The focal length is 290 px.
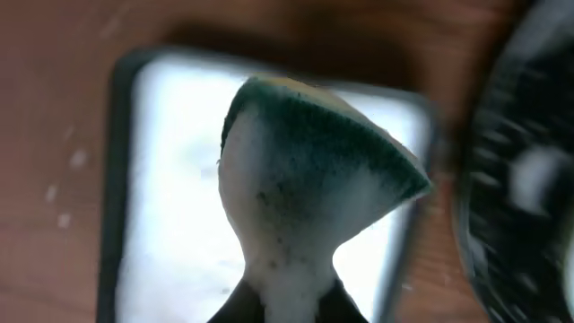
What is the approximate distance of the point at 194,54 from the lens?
0.174 meters

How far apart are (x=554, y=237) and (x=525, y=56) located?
0.126m

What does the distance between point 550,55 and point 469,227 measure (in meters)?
0.121

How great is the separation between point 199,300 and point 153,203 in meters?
0.074

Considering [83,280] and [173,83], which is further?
[83,280]

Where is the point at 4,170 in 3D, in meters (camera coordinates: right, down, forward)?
(-0.212, 0.006, 0.214)

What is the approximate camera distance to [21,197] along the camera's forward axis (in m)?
0.218

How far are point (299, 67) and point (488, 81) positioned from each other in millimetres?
124

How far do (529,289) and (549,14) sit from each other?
0.608 ft

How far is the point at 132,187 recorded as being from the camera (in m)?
0.190

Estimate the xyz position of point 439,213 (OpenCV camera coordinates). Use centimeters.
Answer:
(10.7, 3.7, 20.7)

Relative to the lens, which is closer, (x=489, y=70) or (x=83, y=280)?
(x=489, y=70)

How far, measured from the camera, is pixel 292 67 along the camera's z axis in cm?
19.3

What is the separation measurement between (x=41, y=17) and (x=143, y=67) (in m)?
0.093

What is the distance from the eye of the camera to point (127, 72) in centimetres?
17.3

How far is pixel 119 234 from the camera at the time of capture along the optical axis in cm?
19.4

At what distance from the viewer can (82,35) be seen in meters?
0.194

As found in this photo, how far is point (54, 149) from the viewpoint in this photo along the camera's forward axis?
0.688 ft

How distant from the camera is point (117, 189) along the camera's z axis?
192 millimetres

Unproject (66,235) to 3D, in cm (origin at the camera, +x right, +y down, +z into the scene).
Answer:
(-17.1, 5.7, 22.2)

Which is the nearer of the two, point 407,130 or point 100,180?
point 407,130
